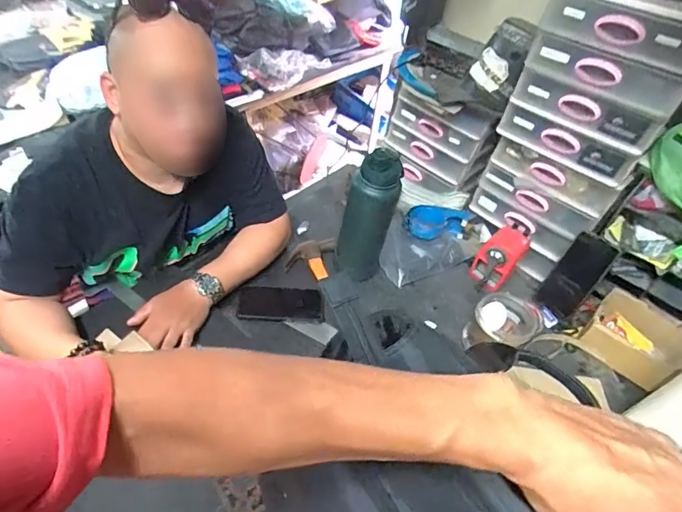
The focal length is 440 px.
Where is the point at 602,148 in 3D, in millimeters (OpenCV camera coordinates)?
(449, -186, 808)

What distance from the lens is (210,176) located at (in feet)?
2.644

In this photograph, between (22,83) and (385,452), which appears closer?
(385,452)

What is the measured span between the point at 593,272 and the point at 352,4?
2158 mm

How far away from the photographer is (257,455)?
251 mm

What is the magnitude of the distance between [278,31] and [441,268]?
1.517 m

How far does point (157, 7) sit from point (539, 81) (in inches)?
25.82

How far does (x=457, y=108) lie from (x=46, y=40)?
84.58 inches

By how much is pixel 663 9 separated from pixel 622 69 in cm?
8.5

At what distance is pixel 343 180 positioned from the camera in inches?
43.94

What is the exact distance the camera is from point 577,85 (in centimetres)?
78.4

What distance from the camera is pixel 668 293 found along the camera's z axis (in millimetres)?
873

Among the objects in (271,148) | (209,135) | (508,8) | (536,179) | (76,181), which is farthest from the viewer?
(271,148)

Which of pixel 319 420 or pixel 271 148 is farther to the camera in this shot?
pixel 271 148

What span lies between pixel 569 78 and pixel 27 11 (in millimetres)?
2624

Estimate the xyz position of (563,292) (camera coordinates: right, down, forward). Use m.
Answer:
(0.455, 0.075, 0.953)

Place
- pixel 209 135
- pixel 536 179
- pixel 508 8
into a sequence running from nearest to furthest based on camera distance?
pixel 209 135 → pixel 536 179 → pixel 508 8

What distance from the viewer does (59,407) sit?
201mm

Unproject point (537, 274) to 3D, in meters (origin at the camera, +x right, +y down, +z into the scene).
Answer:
(0.419, 0.040, 0.987)

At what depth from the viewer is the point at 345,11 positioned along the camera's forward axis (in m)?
2.442

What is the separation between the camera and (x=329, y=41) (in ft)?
7.560

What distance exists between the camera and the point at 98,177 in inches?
29.74

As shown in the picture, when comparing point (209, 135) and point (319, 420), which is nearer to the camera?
point (319, 420)
